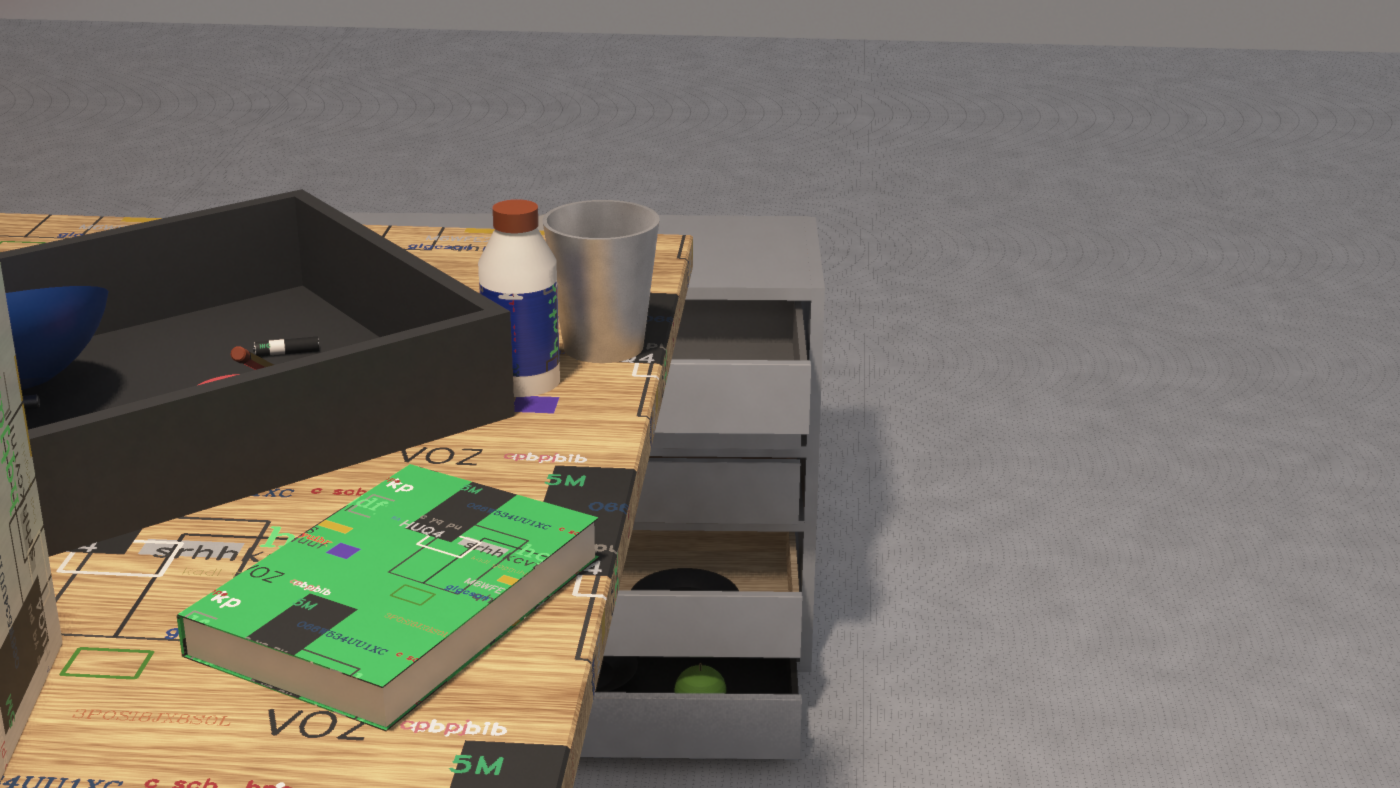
How far does the book at x=389, y=594 lie from the point of view of this shot? 3.2 feet
How far from the camera would you say the bottle at x=524, y=293 is? 4.1 feet
Estimate the camera's range to the cup at x=602, y=276. 4.2 feet
Tell me if the battery at x=286, y=346 is nearer to the camera than 2 feet. Write 1 for yes and 0 for no. 0
What's the depth of the surface at x=62, y=226 in this frame? 5.1 feet
What depth would a depth sensor at the camera report for the surface at x=628, y=258? 4.2 feet
Can you measure the cup at x=602, y=276 to the book at x=389, y=594? 1.2 feet
Identify whichever of the surface at x=565, y=342 and the surface at x=0, y=591 lies farther from the camera. the surface at x=565, y=342
